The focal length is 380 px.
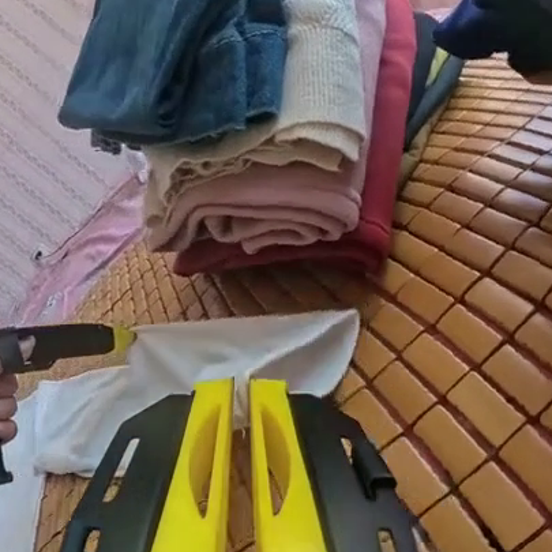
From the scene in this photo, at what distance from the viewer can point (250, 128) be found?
0.214 m

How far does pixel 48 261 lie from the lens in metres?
1.471

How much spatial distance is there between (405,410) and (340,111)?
0.510 ft

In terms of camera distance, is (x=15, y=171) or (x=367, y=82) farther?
(x=15, y=171)

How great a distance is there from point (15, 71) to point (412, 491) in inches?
70.45

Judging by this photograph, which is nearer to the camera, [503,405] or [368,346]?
[503,405]

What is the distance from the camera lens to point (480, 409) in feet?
0.516

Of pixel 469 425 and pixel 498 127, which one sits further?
pixel 498 127

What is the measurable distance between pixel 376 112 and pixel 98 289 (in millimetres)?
584

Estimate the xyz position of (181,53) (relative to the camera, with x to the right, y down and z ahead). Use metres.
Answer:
(-0.048, -0.127, 0.200)

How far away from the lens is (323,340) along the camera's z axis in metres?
0.224

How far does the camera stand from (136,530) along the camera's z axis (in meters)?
0.058

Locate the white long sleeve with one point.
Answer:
(235,348)

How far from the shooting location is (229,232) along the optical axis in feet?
0.819

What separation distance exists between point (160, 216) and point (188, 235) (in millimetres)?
27

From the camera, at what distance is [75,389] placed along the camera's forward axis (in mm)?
435

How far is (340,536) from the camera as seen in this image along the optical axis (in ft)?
0.197

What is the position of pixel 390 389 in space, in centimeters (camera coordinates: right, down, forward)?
(6.2, 5.7, 19.4)
